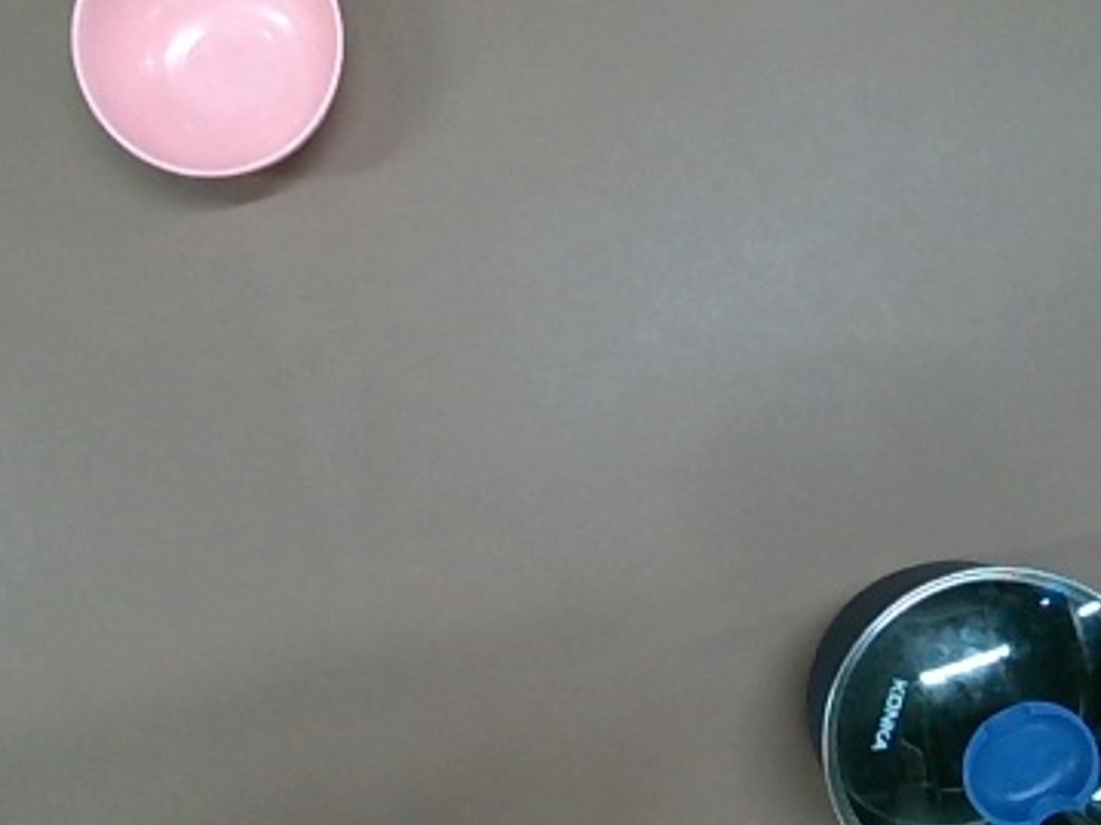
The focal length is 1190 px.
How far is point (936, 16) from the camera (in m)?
0.63
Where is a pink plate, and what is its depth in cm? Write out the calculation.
Pixel: (203, 16)
Endpoints: (72, 39), (341, 39)
Size in pixels = 341 − 72 = 269 px
Actual size ≈ 13.4 cm
Distance from the camera = focal length × actual size ÷ size in pixels = 1190 × 13.4 ÷ 269 = 59.3 cm
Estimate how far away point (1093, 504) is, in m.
0.65
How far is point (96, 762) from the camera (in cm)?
66.5
